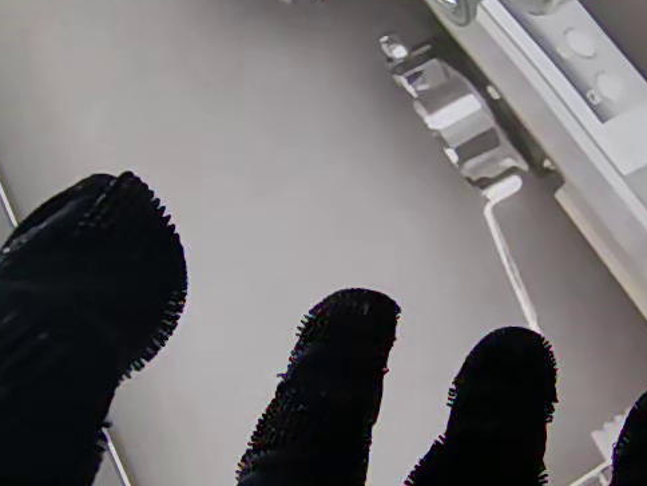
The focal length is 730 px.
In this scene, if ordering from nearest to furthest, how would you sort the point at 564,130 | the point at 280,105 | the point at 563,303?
1. the point at 563,303
2. the point at 564,130
3. the point at 280,105

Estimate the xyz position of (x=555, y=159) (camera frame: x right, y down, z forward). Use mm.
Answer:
(161, -57, 491)

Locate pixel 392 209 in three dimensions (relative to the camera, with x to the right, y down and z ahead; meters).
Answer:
(0.048, -0.023, 0.498)

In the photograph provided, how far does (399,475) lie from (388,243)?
148 millimetres

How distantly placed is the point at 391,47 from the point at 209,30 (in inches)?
5.69

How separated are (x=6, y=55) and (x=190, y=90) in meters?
0.154

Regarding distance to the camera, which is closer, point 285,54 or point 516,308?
point 516,308

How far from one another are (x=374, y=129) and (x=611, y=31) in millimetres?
185

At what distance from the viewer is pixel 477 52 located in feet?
1.739

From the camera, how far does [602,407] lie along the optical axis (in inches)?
16.97

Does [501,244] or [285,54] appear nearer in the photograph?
[501,244]

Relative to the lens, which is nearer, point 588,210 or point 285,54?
point 588,210

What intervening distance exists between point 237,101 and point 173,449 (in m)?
0.247

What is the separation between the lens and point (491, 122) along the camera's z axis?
20.01 inches

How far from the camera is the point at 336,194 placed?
0.508m

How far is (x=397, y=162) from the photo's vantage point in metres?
0.511

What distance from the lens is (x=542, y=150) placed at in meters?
0.495

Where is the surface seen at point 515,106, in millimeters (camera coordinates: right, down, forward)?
(138, -97, 510)

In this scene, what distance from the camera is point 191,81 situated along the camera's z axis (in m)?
0.562

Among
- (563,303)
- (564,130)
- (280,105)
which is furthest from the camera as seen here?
(280,105)

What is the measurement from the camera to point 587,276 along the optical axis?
1.511 ft

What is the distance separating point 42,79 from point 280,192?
215 mm

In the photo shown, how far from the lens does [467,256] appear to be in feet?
1.568
